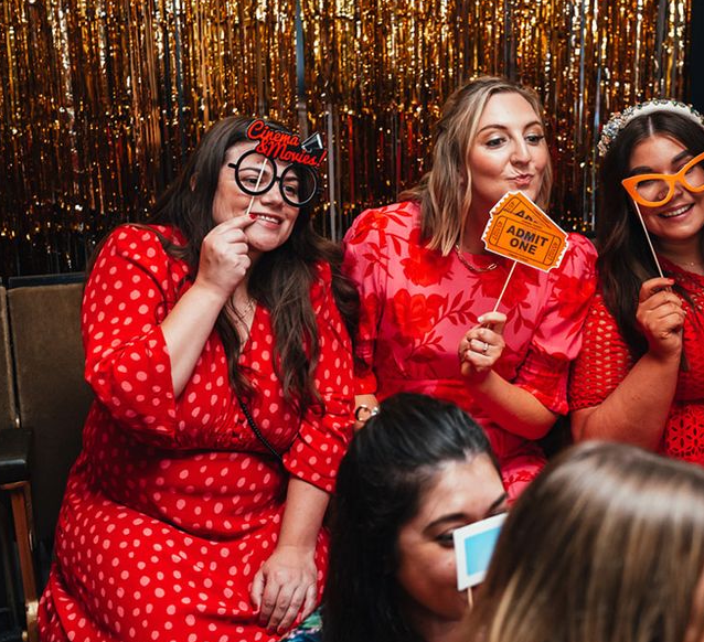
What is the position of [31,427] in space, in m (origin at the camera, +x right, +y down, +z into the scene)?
(-0.79, 0.26, 2.39)

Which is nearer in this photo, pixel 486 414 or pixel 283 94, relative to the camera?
pixel 486 414

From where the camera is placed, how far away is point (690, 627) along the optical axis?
27.6 inches

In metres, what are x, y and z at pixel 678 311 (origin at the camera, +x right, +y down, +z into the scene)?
(0.61, -0.02, 1.81)

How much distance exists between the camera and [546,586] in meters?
0.73

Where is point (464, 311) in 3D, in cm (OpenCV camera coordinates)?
(24, -2, 205)

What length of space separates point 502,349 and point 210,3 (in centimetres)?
133

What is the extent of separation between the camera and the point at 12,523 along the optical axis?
231cm

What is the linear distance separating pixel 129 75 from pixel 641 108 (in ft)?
4.43

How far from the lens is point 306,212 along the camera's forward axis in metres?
2.03

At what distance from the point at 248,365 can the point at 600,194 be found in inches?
33.1

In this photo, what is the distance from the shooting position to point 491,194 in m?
2.00

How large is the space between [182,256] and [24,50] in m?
0.98

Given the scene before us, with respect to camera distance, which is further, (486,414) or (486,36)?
(486,36)

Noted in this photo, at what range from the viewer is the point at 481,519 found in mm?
1189

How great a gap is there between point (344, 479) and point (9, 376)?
4.61 feet

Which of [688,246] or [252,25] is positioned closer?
[688,246]

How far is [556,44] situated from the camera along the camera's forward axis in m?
2.80

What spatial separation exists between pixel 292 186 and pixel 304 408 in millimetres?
451

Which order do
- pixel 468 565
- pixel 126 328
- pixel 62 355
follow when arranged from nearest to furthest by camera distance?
pixel 468 565 < pixel 126 328 < pixel 62 355

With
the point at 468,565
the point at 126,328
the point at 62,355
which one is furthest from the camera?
the point at 62,355

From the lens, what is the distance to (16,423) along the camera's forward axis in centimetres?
240

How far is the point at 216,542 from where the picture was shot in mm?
1878
